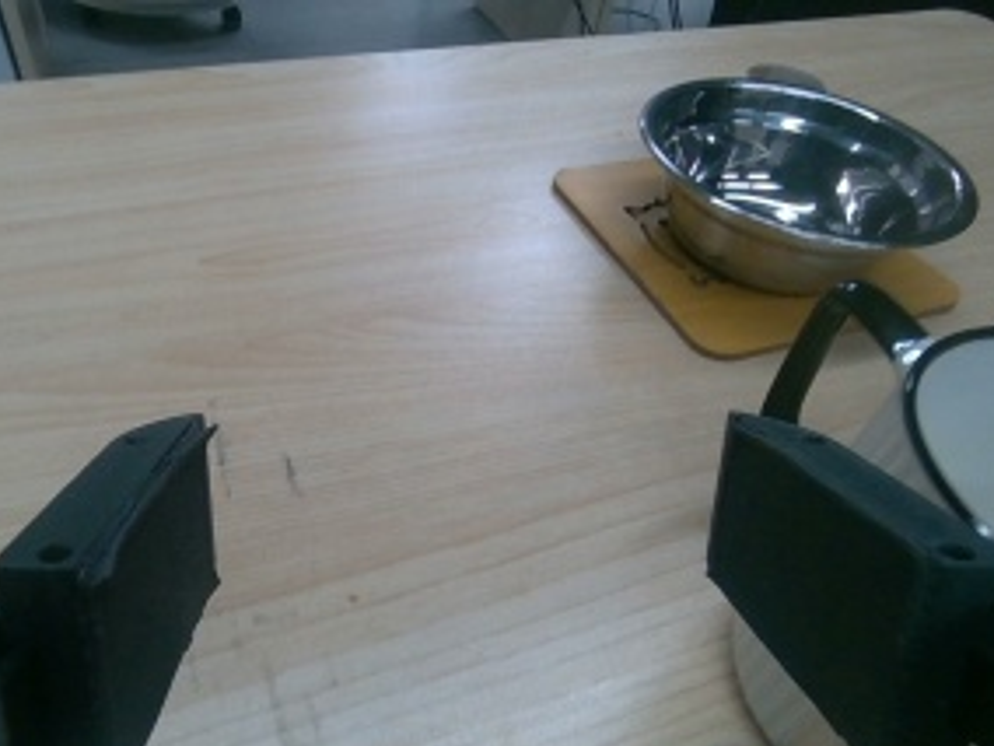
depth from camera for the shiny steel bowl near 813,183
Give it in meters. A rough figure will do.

It's roughly 0.35 m from the lens.

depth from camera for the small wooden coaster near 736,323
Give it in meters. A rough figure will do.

It's roughly 0.31 m from the lens.

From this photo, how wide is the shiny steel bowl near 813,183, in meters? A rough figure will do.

Around 0.13 m across.

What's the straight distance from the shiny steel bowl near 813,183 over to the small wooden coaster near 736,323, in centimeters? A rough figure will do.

The distance is about 10 cm.

